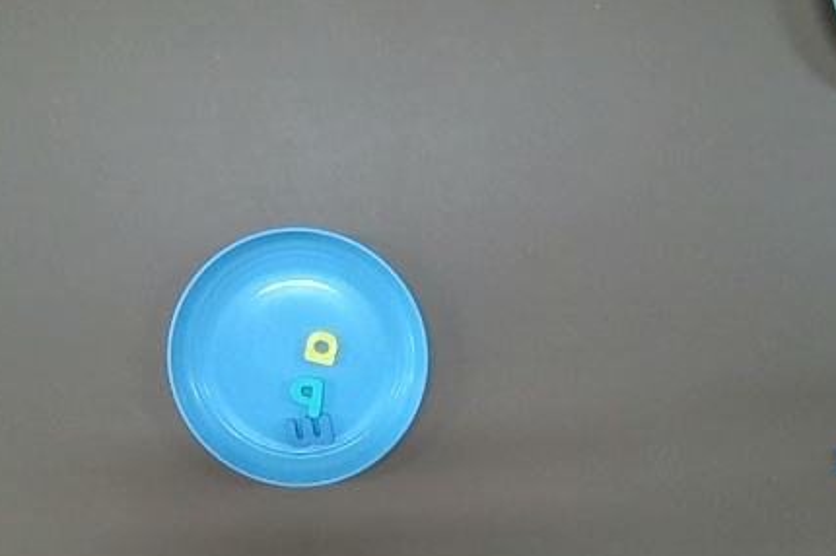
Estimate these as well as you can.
Quick check: width of the blue plate at column 296, row 333? 0.195 metres
Work out how far the blue plate at column 296, row 333 is from the camera's viewpoint. 0.583 metres
